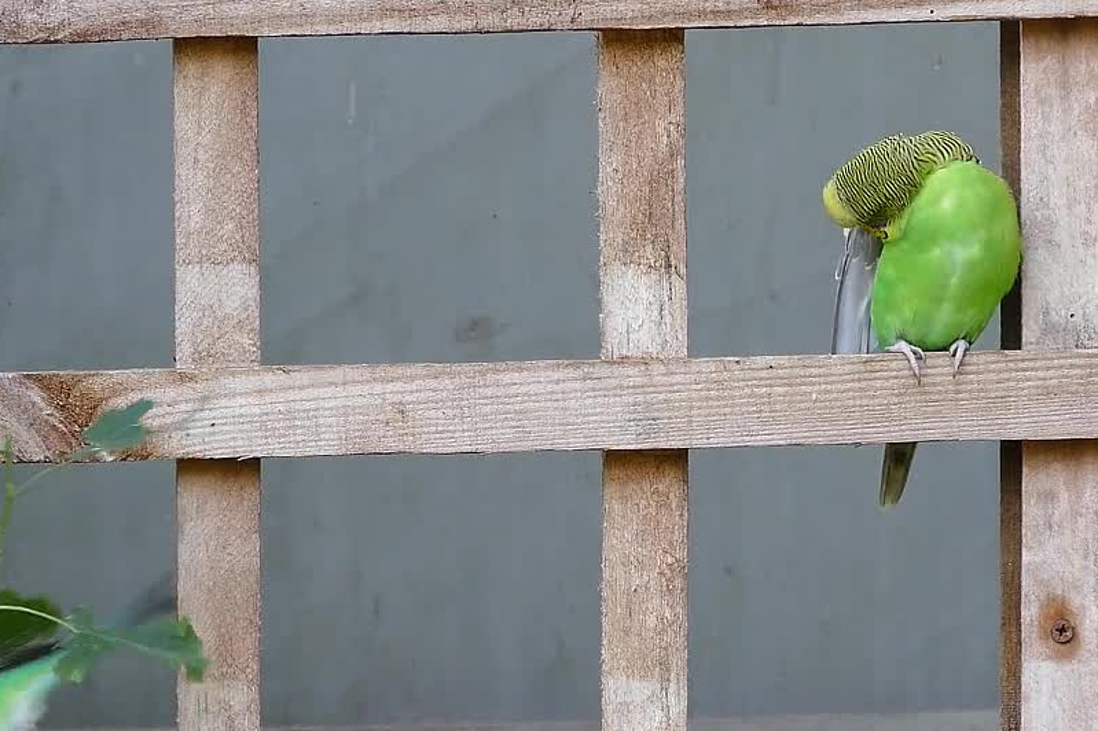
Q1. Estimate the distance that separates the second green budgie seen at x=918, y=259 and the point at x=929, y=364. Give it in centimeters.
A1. distance from the second green budgie seen at x=918, y=259 to the point at x=929, y=364 is roughly 5.1 cm

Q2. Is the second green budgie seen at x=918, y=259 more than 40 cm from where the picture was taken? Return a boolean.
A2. True

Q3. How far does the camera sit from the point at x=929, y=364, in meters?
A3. The z-distance from the camera to the point at x=929, y=364 is 0.939 m.

